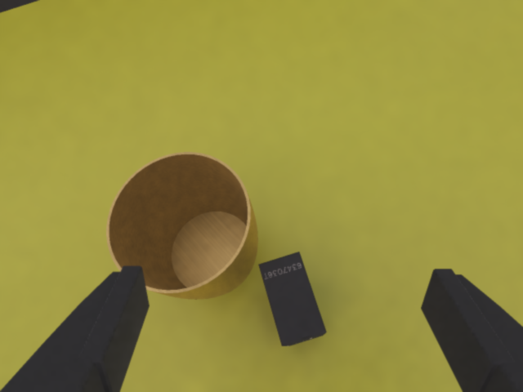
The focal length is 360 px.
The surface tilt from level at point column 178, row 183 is 86°.
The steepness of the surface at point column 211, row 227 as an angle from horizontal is 0°.
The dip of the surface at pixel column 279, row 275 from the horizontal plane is 0°.
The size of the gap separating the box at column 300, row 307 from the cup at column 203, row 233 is 0.6cm.
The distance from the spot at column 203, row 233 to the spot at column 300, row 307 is 8.8cm.
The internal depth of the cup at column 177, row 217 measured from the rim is 6.2cm.
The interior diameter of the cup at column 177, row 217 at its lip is 6.2cm.
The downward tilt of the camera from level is 67°.
